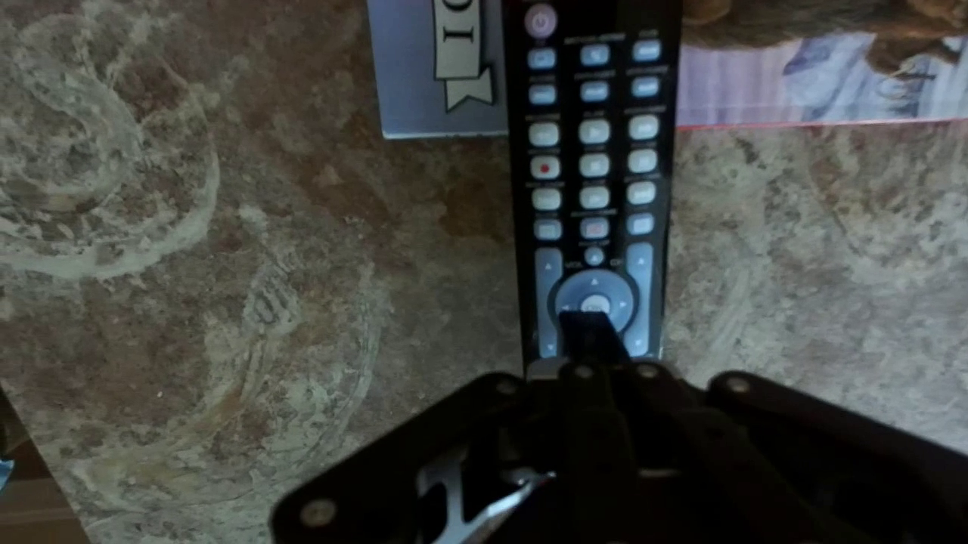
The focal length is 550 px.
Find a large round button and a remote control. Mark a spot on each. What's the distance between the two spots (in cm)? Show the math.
Large round button: pixel (596, 284), depth: about 16.7 cm
Remote control: pixel (590, 50), depth: about 14.3 cm
Difference across the image: about 6.1 cm
Depth difference = 16.7 - 14.3 = 2.4 cm
Straight-line distance = sqrt(difference across the image^2 + depth difference^2) = sqrt(6.1^2 + 2.4^2) = 6.6 cm
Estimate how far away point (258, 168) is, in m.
0.191
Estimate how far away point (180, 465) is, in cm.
24.4
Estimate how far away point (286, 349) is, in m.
0.219
